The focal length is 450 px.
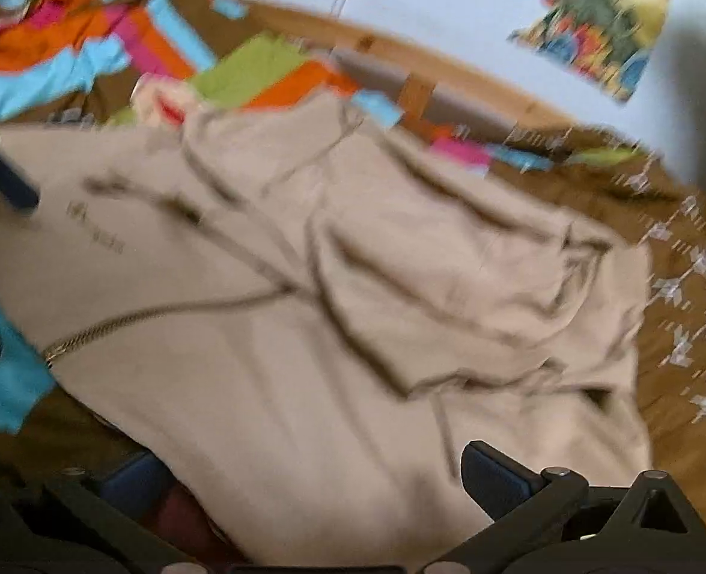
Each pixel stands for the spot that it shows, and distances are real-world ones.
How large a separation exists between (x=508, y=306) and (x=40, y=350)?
311 millimetres

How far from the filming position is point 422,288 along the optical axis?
1.069ft

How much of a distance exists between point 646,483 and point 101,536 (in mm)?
106

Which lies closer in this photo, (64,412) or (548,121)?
(64,412)

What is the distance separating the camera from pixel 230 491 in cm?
13.6

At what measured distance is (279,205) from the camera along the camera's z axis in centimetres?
38.0

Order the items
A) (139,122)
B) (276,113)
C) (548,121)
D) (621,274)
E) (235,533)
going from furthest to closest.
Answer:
(548,121) → (276,113) → (139,122) → (621,274) → (235,533)

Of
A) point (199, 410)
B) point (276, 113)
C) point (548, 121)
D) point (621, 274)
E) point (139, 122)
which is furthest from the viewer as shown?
point (548, 121)

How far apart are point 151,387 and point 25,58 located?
44.7 cm

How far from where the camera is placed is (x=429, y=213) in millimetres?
397

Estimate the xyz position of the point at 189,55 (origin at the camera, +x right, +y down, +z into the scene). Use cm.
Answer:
(-21.4, -32.4, 52.7)

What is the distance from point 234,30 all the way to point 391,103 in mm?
273

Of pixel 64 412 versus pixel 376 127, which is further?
pixel 376 127

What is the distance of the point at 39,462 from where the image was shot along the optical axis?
0.411 feet

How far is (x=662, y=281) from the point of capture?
41.4 centimetres

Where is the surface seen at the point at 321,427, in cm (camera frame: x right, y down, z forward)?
(-1.3, 5.7, 17.5)

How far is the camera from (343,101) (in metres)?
0.547

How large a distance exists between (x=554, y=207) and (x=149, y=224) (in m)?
0.476

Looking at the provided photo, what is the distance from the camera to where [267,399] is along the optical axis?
0.178 metres

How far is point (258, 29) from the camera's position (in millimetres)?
605

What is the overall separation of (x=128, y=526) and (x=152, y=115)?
509mm

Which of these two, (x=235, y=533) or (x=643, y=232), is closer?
(x=235, y=533)

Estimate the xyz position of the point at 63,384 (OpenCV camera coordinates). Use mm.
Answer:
(-113, 36, 146)
